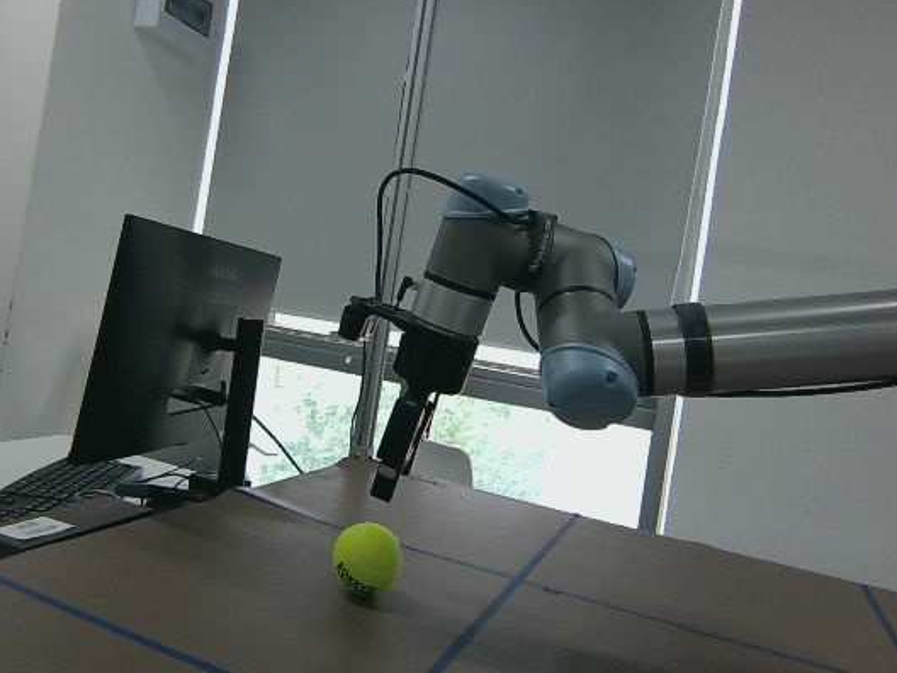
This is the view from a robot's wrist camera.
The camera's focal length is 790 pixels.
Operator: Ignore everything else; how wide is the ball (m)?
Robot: approx. 0.066 meters
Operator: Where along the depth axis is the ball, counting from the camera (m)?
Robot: approx. 0.764 meters
